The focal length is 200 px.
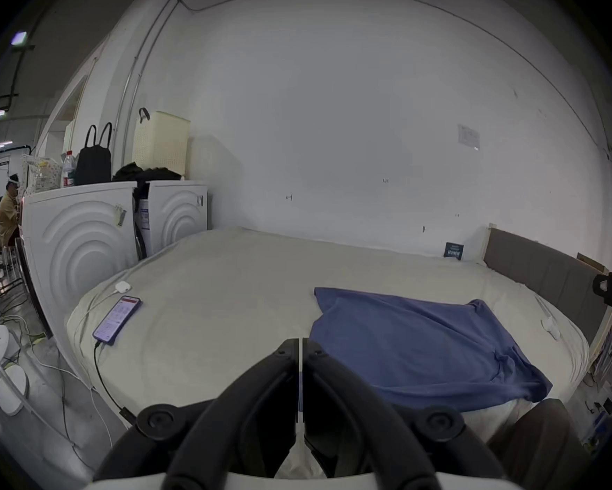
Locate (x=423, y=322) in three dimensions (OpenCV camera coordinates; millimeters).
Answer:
(327, 211, 459)

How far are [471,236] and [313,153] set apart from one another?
1377 mm

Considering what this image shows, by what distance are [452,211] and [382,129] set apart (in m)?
0.782

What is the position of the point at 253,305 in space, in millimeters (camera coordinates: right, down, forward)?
(-135, 156, 487)

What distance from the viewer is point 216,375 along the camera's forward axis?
10.56 inches

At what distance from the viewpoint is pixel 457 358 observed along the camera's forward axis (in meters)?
0.317

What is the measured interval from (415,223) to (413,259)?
1.153 ft

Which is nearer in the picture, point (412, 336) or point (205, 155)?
point (412, 336)

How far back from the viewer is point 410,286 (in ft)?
2.271

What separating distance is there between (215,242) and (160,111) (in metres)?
1.000

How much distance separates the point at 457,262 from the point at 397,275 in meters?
0.725

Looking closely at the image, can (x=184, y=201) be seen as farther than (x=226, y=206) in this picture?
No

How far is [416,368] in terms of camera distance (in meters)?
0.310

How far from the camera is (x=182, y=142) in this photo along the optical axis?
46.43 inches

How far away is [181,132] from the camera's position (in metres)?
1.128

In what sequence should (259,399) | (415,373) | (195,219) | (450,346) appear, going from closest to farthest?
(259,399)
(415,373)
(450,346)
(195,219)

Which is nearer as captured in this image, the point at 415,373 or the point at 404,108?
the point at 415,373

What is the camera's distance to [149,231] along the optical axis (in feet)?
2.666

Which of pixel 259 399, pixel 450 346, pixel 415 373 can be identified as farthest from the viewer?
pixel 450 346

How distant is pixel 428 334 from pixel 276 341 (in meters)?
0.381

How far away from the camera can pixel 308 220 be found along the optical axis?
137.6 cm

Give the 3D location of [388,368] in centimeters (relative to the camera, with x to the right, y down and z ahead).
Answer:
(16.5, 24.2, 31.8)

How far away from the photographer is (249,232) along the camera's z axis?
123.8 cm
